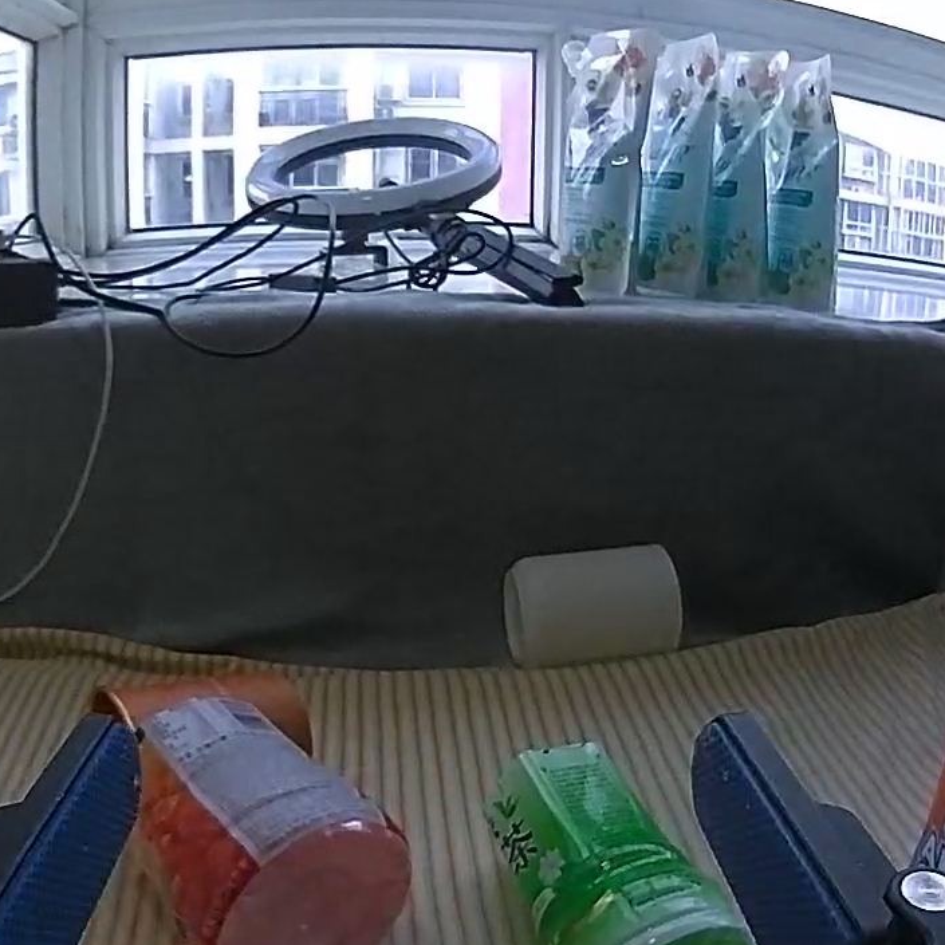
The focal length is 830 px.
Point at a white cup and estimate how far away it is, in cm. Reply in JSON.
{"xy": [595, 603], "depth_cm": 47.7}
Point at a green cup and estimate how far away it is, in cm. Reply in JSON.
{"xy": [609, 898], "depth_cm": 23.9}
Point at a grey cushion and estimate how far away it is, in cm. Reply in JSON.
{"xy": [408, 469], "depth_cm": 49.2}
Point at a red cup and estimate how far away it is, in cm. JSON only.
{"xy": [260, 845], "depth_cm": 23.6}
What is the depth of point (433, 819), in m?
0.36
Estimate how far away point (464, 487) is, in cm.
49.9
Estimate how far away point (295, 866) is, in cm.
23.7
